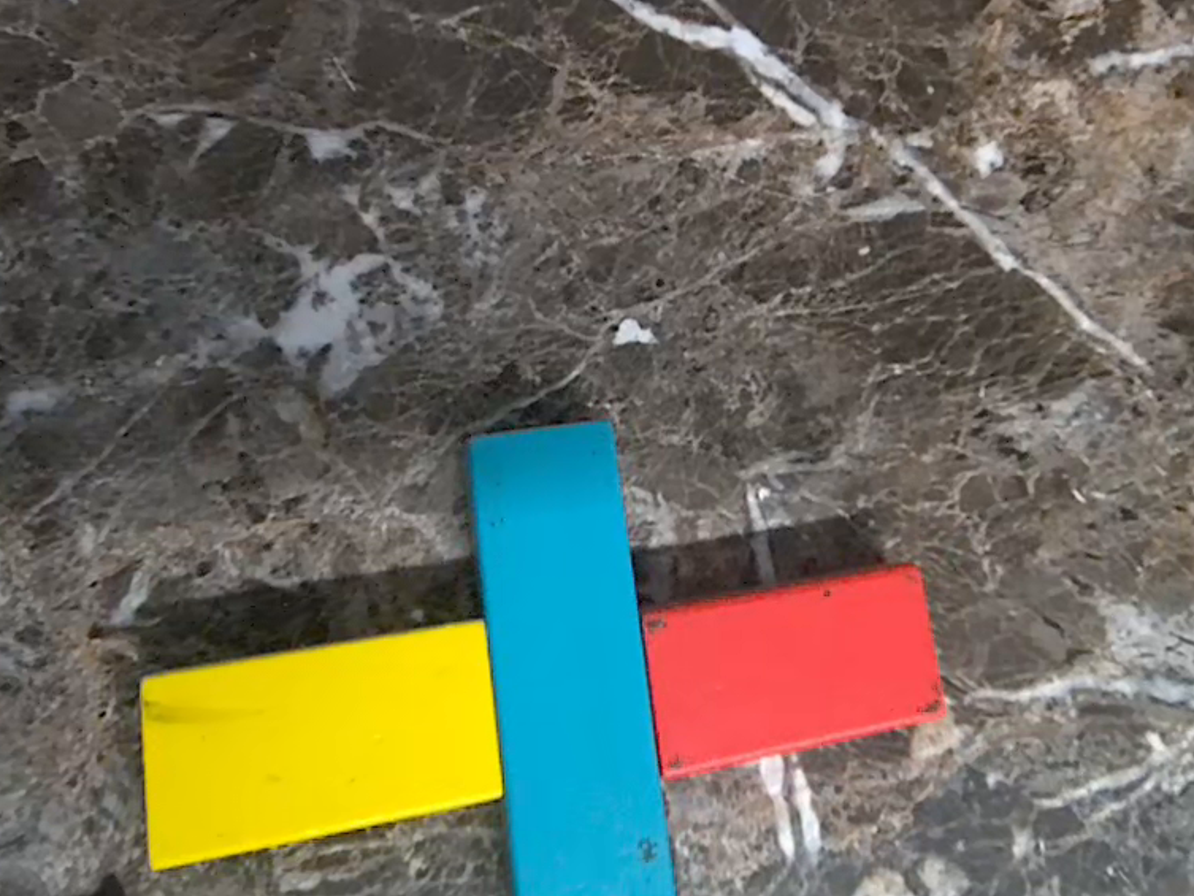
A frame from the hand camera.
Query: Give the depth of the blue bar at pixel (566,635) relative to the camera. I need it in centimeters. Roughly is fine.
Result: 20cm.
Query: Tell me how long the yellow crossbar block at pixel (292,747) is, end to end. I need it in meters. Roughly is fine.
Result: 0.06m.
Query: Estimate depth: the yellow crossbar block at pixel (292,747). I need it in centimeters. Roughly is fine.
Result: 19cm.
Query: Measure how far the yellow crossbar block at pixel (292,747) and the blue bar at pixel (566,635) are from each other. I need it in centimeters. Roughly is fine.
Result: 5cm.
